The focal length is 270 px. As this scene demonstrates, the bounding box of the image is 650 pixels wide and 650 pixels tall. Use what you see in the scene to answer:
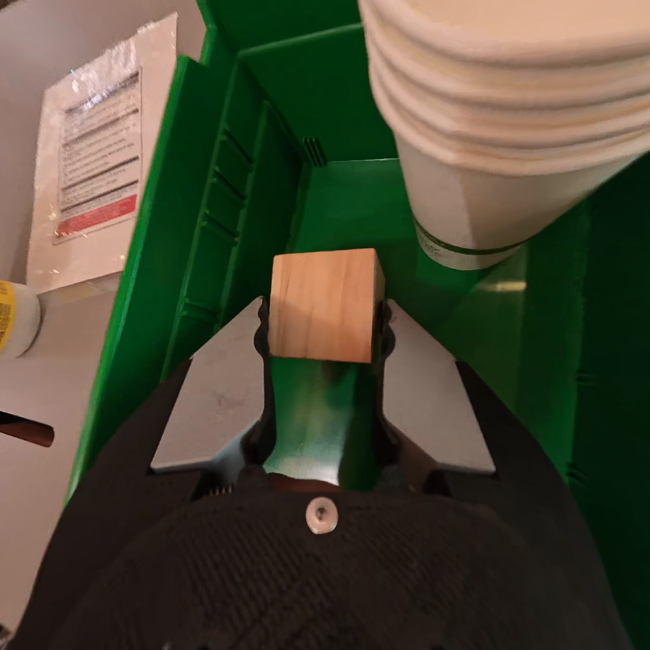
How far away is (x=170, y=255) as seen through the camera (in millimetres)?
128

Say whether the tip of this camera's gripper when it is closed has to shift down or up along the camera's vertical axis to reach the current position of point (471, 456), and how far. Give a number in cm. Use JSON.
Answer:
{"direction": "down", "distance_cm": 4.5}

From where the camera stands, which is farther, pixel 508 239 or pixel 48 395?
pixel 48 395

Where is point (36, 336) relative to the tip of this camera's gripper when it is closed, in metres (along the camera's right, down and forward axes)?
(-0.309, 0.026, 0.140)

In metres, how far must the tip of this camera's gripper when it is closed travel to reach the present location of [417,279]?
0.065

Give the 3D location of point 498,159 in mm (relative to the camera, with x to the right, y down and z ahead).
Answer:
(42, -40, 66)

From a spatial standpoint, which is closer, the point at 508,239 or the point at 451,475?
the point at 451,475

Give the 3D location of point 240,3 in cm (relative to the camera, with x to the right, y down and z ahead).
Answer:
(-3.9, -14.8, 12.5)

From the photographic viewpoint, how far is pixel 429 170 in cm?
8.4

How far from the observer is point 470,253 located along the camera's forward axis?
13.5cm

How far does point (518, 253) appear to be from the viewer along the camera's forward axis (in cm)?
15.8

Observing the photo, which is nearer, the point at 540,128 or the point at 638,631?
the point at 540,128

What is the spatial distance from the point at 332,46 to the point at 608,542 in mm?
251

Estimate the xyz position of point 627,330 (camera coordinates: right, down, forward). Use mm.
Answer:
(126, 2, 114)

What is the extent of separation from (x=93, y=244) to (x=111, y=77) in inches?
8.04

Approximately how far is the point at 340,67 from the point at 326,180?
6.7cm

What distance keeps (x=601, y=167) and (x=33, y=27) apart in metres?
0.700

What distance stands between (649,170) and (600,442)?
0.388 feet

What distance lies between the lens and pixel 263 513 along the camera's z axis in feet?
0.163

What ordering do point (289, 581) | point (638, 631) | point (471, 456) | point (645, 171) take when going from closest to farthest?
point (289, 581), point (471, 456), point (638, 631), point (645, 171)

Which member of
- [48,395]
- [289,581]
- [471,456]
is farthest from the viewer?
[48,395]

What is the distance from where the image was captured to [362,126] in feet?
0.566

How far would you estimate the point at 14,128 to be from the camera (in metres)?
0.368

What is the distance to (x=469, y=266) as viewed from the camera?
15.6cm

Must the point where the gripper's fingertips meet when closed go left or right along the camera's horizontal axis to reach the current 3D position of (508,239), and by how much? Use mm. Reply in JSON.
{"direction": "right", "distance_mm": 77}

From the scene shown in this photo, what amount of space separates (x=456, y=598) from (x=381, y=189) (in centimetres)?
20.2

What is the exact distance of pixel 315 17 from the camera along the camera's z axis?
12.5 centimetres
